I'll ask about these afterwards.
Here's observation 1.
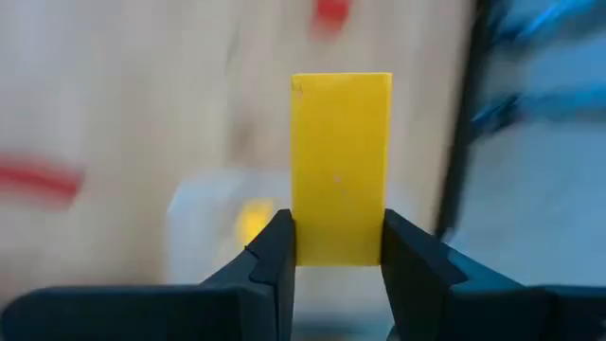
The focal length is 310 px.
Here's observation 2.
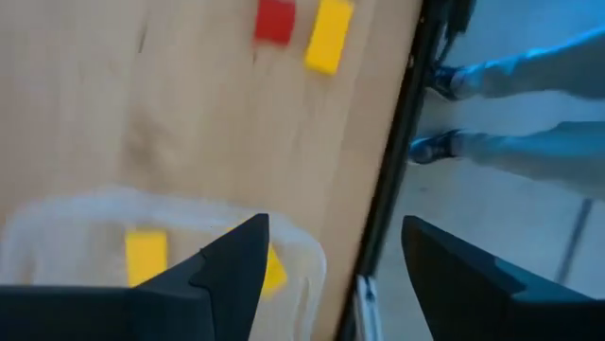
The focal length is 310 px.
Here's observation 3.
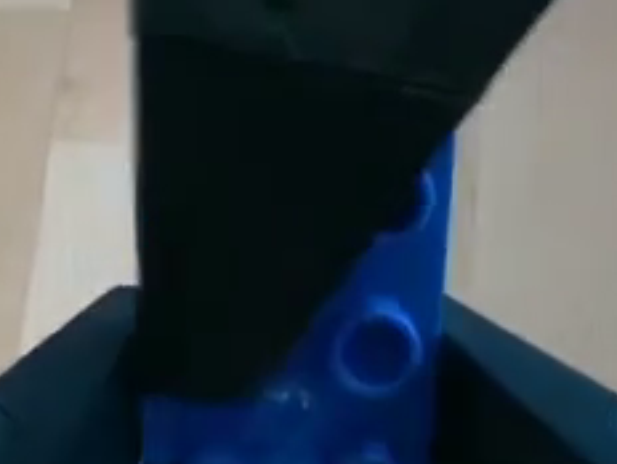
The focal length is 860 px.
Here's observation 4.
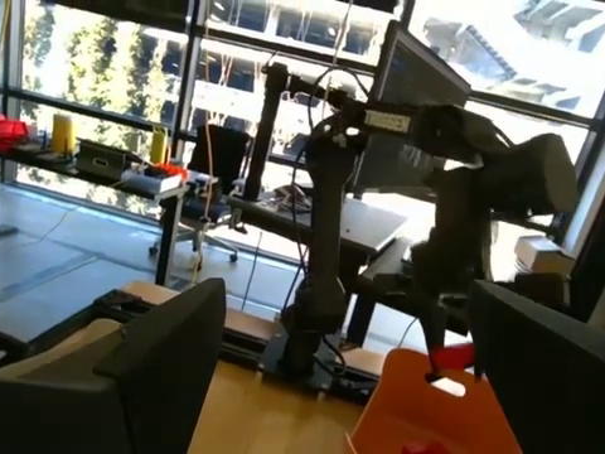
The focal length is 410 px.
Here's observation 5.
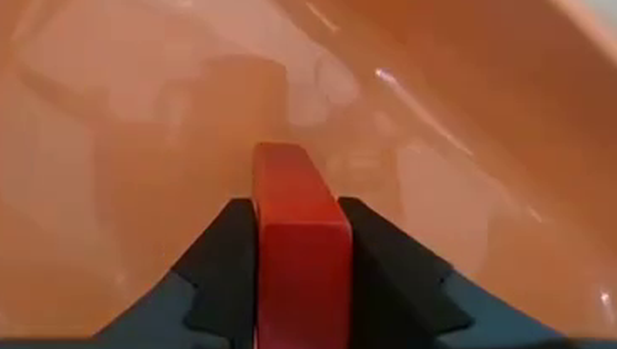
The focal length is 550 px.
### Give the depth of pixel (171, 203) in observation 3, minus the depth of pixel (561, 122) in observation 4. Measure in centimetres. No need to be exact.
-304 cm

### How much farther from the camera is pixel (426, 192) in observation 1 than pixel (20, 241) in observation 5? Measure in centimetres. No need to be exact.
21 cm

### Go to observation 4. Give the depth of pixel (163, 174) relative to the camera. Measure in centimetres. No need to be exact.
around 212 cm

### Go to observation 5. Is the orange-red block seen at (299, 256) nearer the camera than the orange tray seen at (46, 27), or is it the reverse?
the orange-red block

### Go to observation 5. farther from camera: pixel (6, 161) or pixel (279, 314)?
pixel (6, 161)

